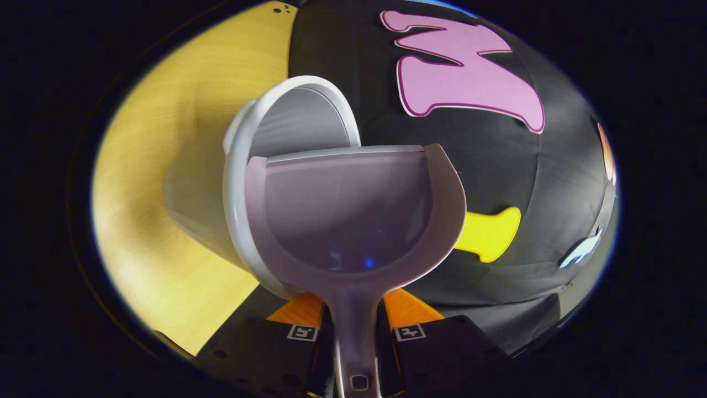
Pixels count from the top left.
distance from the lilac dustpan at column 348, row 220 to the surface at column 295, row 193 in cm?
6.0 cm.

Which one is closer up, the surface at column 319, row 312 or the lilac dustpan at column 348, row 220?
The surface at column 319, row 312.

Given 20 cm, is the surface at column 373, row 198 nearer the camera than that? (yes/no)
Yes.

In this picture, how far from the camera is the surface at column 438, row 160 in cm?
15.5 cm.

Looking at this photo, what's the depth of the surface at column 273, row 176 in cm?
16.9 cm.

How distant is the surface at column 373, row 262 from the surface at column 273, row 176 in cm?
13.9 cm.

